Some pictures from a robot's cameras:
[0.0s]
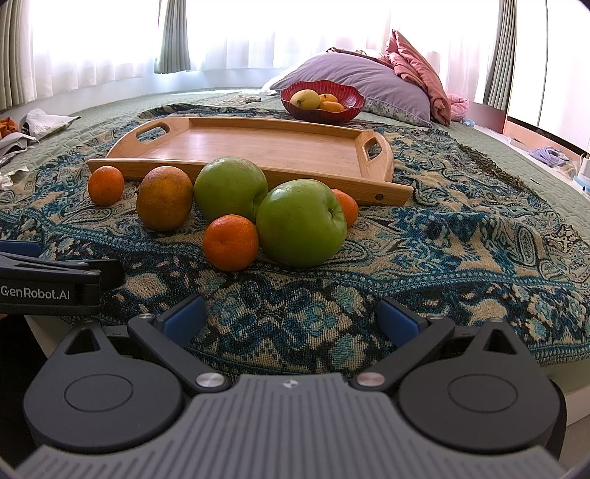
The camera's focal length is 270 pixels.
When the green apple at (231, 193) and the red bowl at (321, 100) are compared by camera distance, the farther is the red bowl.
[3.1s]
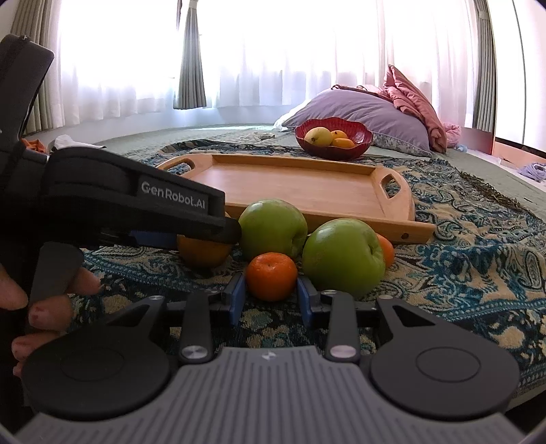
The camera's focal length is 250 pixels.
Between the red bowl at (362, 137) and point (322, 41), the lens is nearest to the red bowl at (362, 137).
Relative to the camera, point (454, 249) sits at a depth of 19.0 centimeters.
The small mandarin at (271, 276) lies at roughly 14.8 centimeters from the camera.
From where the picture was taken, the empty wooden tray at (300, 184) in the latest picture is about 37.8 centimeters away.
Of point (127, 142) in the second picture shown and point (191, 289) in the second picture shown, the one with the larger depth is point (127, 142) in the second picture shown.
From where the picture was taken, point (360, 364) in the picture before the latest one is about 12.3 centimeters away.
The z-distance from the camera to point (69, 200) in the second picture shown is 6.1 centimeters.
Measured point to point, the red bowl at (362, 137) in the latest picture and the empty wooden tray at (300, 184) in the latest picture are 40.4 centimeters apart.
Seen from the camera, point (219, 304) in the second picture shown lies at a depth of 9.3 centimeters.
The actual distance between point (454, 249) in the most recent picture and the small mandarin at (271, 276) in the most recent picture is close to 17.4 centimeters.
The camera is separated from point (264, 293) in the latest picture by 15.1 centimeters.
